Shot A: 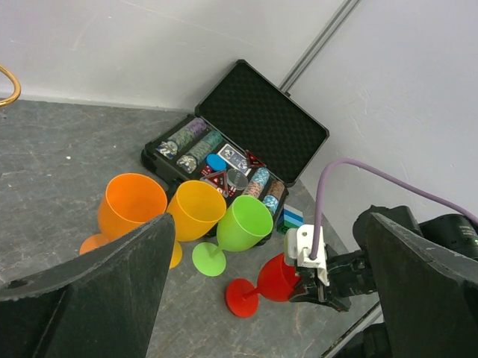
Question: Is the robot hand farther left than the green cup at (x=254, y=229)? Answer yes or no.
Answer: no

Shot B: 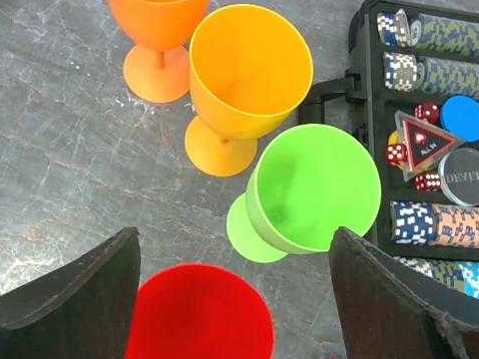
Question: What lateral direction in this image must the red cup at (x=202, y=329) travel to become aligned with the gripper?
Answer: right

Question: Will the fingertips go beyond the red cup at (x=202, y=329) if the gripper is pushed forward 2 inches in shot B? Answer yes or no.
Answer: yes

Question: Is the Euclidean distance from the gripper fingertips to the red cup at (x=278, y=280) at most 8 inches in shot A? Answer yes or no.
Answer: no

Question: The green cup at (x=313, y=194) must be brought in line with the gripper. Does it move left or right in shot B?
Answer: left

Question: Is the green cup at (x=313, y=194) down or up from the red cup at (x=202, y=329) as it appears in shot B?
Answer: up

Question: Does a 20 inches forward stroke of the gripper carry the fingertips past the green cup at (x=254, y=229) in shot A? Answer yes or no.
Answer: yes

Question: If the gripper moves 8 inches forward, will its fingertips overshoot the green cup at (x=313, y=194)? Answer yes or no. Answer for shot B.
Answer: yes

